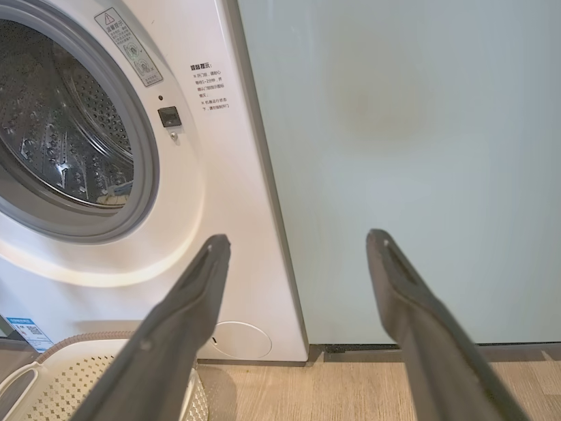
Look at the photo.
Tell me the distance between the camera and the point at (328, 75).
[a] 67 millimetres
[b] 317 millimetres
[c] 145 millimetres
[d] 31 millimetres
b
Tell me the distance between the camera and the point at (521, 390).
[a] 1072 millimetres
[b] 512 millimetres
b
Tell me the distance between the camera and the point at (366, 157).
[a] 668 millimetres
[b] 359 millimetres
b
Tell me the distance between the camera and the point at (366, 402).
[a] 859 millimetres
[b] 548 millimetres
b
